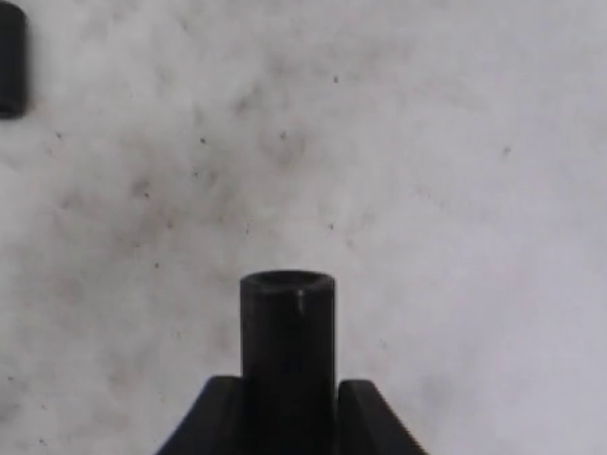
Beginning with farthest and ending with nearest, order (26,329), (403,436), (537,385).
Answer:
(537,385) > (26,329) > (403,436)

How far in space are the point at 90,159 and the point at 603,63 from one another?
19.6 cm

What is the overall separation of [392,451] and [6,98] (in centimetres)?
17.2

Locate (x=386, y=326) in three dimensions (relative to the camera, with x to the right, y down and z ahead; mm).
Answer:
(29, 35, 231)

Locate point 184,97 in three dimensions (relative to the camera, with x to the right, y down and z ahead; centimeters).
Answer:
(-4.1, -4.5, 23.1)

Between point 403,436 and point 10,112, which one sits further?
point 10,112

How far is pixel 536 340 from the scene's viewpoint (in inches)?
9.49

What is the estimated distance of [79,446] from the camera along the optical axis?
0.677 ft

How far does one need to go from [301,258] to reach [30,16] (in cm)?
12.3

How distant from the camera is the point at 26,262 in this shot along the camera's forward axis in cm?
21.2

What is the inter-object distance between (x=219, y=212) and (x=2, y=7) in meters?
0.094

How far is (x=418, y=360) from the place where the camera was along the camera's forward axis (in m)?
0.232

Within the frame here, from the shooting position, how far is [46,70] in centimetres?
22.3

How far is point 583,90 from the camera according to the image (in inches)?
10.26

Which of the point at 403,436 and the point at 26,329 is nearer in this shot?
the point at 403,436

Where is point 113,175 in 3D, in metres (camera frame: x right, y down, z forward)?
(-0.064, -0.018, 0.222)

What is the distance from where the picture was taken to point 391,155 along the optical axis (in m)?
0.242

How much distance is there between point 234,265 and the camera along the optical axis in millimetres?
225

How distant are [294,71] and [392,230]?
0.067m

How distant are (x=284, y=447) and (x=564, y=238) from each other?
173mm

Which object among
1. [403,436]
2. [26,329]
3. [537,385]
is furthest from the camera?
[537,385]

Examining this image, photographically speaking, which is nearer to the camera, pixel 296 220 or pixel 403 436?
pixel 403 436

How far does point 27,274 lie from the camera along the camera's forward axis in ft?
0.695
